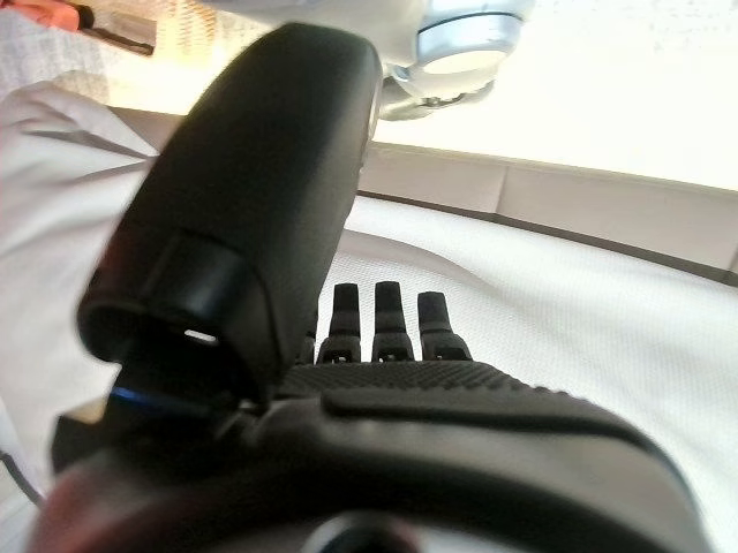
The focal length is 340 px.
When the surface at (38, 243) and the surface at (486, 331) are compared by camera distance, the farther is the surface at (38, 243).
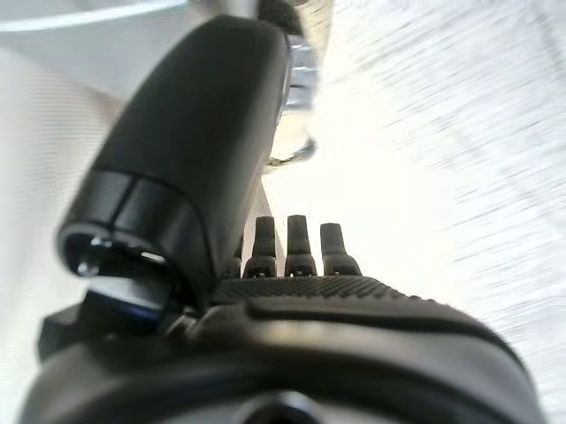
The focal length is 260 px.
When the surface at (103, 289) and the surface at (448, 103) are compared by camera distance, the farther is the surface at (448, 103).
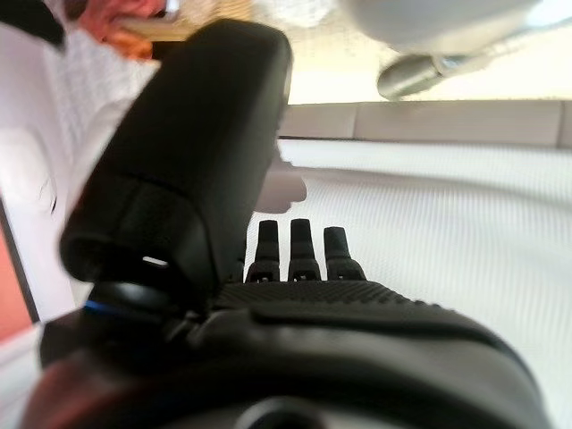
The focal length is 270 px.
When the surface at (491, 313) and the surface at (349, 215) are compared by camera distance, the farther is the surface at (349, 215).
